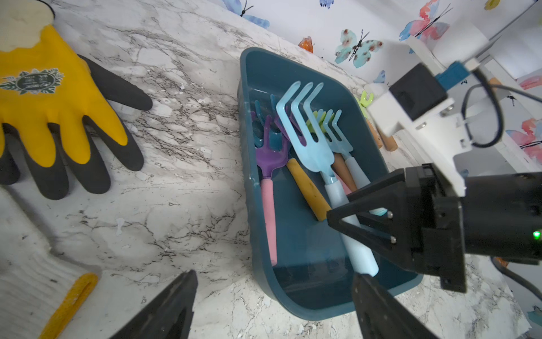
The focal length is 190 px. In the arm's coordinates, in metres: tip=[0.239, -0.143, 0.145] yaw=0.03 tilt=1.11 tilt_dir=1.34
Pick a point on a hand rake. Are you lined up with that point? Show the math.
Hand rake: pixel (308, 138)
Going straight down, the gripper lands at: (214, 293)
Offset right in the image ≈ 0.081 m
Offset up in the image ≈ 0.169 m
Image right, in the arm's axes = (cos(yaw), sin(yaw)) = (cos(0.03), sin(0.03)) = (1.000, 0.030)
Image up, in the arm's axes = (-sin(yaw), cos(yaw)) = (-0.030, 1.000)
Move = offset right × image right + offset up × image up = 0.081 × (1.000, 0.030) + 0.169 × (-0.030, 1.000) = (0.076, 0.171) m
Target = tip + move = (0.239, -0.143) + (0.076, 0.171) = (0.315, 0.028) m
Distance to move = √(0.076² + 0.171²) = 0.187 m
Lined up (within 0.02 m)? 0.187 ≥ 0.02, so no
